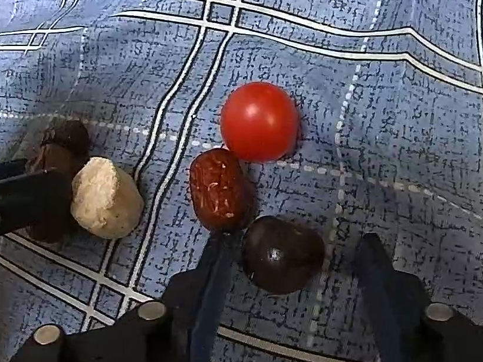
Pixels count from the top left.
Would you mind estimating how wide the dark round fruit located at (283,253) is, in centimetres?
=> 2.8 cm.
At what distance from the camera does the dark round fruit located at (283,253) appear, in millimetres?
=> 110 mm.
